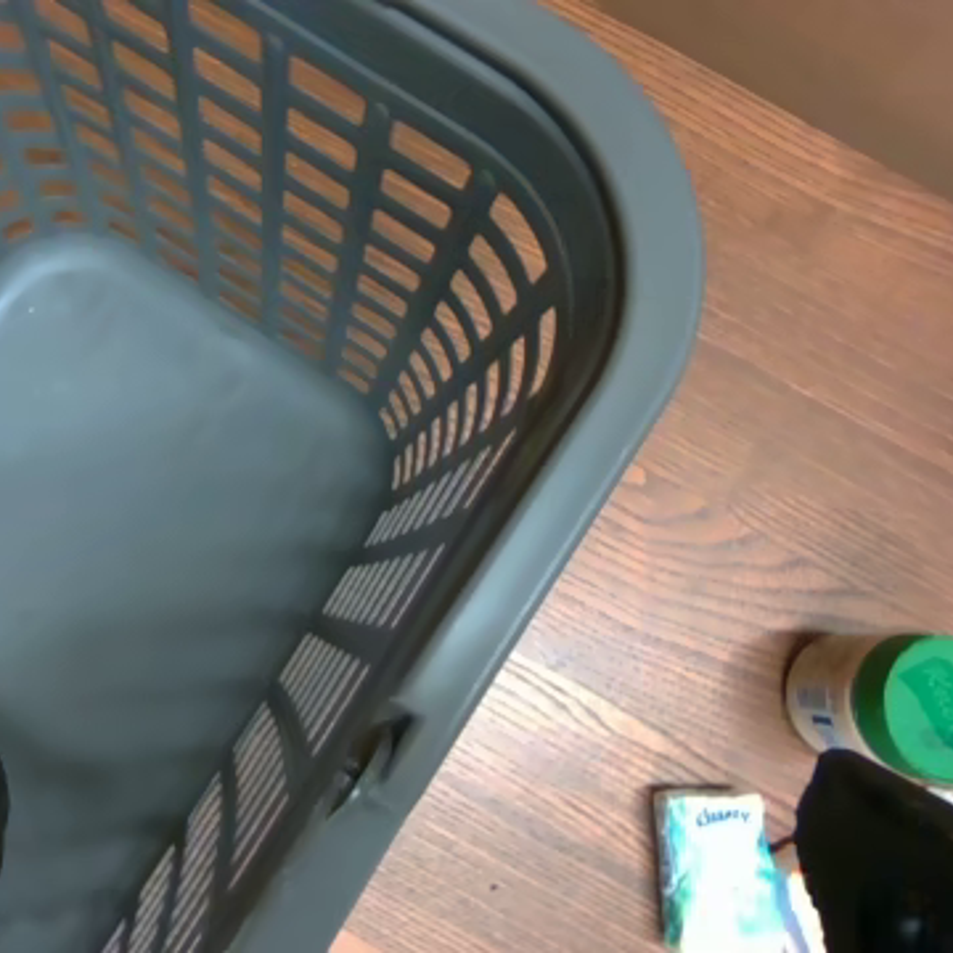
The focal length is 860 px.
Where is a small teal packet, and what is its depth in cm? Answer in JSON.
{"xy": [721, 904], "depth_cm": 41.1}
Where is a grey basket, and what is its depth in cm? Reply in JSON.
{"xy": [234, 263], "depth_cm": 38.5}
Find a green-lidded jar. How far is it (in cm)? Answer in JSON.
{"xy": [898, 697], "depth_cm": 38.3}
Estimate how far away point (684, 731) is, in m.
0.456
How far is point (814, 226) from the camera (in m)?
0.520
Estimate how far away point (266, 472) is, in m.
0.431
